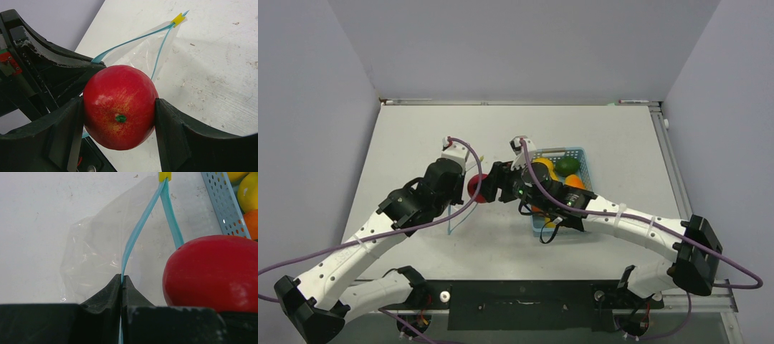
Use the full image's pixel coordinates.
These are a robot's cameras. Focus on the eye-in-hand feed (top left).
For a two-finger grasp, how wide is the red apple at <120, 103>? 0.058 m
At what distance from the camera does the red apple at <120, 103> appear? 0.122 m
